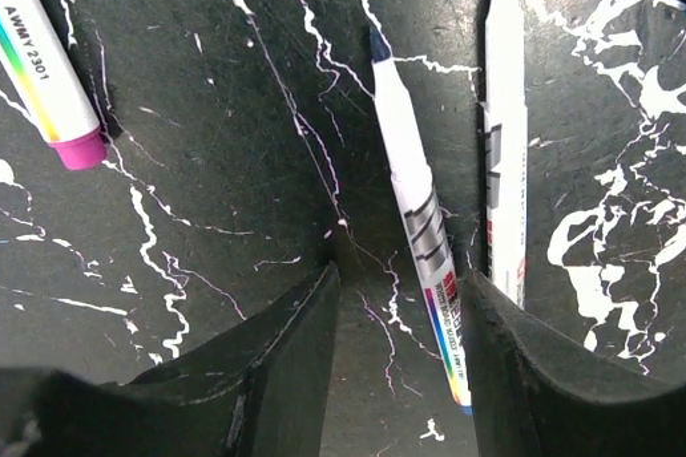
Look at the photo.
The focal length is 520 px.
The horizontal offset in the image from the tool tip to the pen at (x=419, y=209) is 6 mm right.
The left/right gap between the gripper fingers and the purple cap at (x=83, y=153) measures 65 mm left.
From the viewpoint of this photo, the purple cap at (x=83, y=153) is 108 mm away.
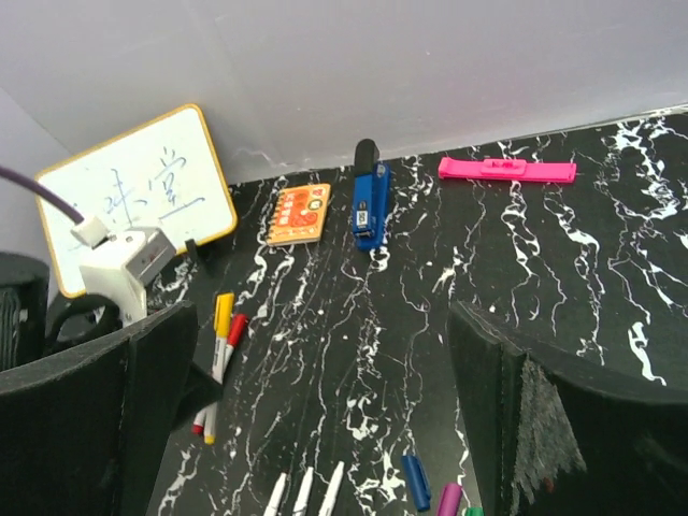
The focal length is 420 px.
The horizontal offset in the image from the tool tip to the red cap at (x=240, y=319) is 115 mm left.
The left/right gap between the gripper fingers and the blue cap at (x=419, y=488) measures 68 mm right.
From the viewpoint of this photo, the red cap at (x=240, y=319) is 513 mm away.
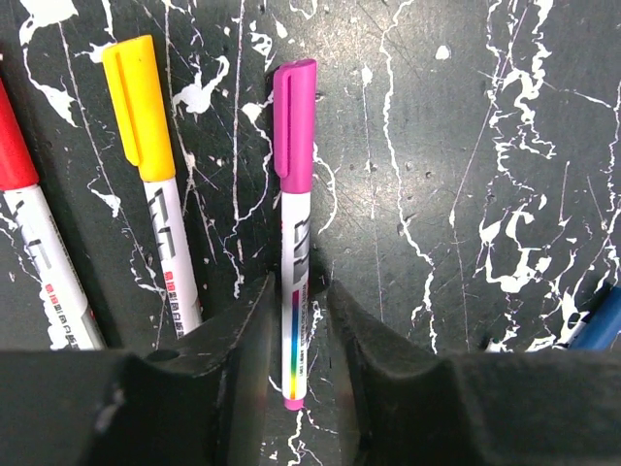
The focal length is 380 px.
The horizontal offset in the image from the tool tip to the yellow-capped pen at (x=130, y=67) is 47 mm left.
From the viewpoint of this photo, the yellow-capped pen at (x=130, y=67) is 106 mm away.
